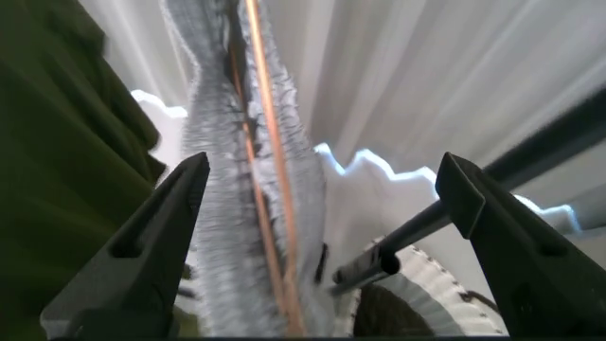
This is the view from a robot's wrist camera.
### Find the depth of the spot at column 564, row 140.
roughly 0.141 metres

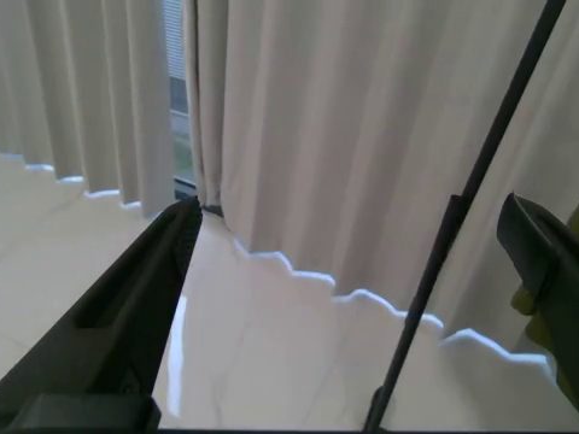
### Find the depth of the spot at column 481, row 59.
roughly 1.022 metres

